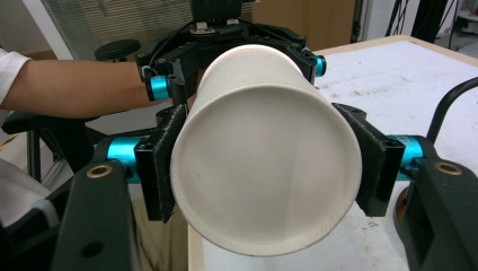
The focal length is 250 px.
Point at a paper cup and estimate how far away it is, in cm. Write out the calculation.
Pixel: (266, 162)
Opposite edges: (188, 221), (325, 99)
Apparent size = sqrt((325 - 188)**2 + (221 - 99)**2) = 183 px
Actual size ~ 5.6 cm
Depth = focal length * actual size / apparent size = 250 * 5.6 / 183 = 7.7 cm
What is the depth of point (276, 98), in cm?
6.7
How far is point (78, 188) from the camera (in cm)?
6.0
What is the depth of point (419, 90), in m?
0.399
